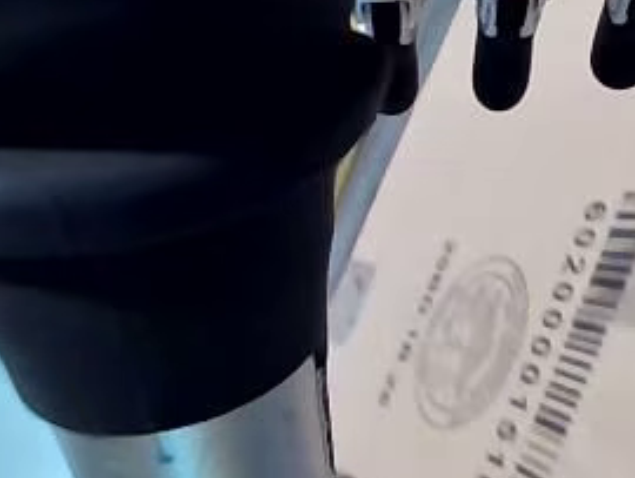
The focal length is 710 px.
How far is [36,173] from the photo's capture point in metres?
0.052

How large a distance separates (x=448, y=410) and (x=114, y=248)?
0.180 meters

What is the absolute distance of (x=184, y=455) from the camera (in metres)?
0.068

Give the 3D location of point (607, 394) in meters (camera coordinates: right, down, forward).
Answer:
(0.068, 0.036, 0.160)

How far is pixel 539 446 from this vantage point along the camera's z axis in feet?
0.570

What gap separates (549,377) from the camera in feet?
0.592

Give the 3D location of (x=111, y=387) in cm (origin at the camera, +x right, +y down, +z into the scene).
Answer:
(-1.7, 1.3, 6.3)

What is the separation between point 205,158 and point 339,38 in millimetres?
15

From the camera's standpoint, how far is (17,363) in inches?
2.51

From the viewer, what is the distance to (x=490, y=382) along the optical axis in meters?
0.203

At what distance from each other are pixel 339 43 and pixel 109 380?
0.111 feet

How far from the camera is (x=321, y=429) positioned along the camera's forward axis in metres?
0.077

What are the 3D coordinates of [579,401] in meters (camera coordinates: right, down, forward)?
(0.064, 0.039, 0.168)

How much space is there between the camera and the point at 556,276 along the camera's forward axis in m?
0.195

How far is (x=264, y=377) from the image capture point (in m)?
0.067
